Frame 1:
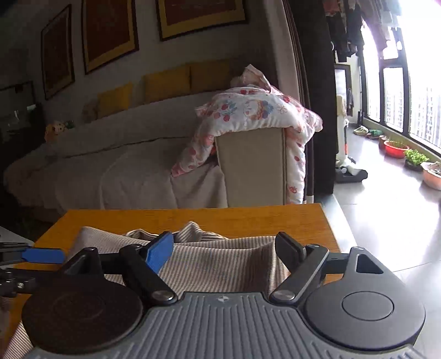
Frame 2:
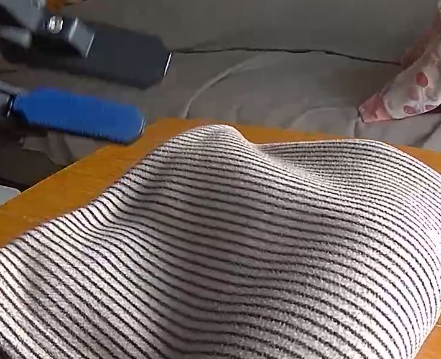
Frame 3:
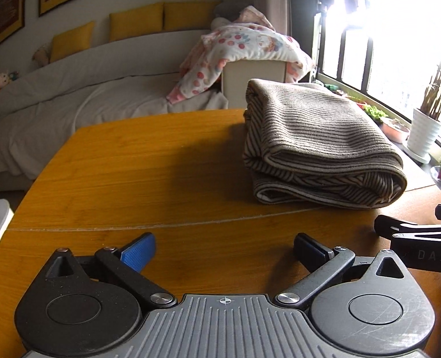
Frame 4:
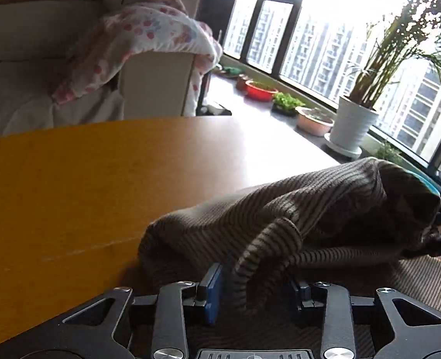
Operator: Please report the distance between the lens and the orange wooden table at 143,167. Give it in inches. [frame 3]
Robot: The camera depth at the orange wooden table at 143,167 is 9.5 inches.
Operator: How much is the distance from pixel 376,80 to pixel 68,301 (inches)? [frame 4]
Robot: The Euclidean distance from pixel 376,80 to pixel 68,301 measures 84.3 inches.
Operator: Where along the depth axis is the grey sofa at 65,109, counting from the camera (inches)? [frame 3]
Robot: Along the camera's viewing axis, the grey sofa at 65,109 is 31.0 inches out.
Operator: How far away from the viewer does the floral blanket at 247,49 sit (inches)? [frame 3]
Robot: The distance from the camera to the floral blanket at 247,49 is 23.9 inches.
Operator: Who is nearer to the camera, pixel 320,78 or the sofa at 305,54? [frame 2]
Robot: Of pixel 320,78 and the sofa at 305,54, the shallower in depth is pixel 320,78.
